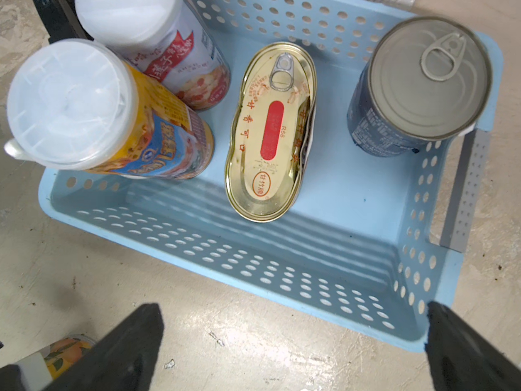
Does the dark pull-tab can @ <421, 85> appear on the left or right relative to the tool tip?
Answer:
right
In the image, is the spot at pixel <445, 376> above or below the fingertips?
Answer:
below
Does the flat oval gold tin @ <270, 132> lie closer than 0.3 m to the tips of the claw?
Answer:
yes
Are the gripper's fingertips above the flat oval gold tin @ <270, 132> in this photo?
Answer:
no
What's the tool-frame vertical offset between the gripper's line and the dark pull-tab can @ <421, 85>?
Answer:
0.05 m up
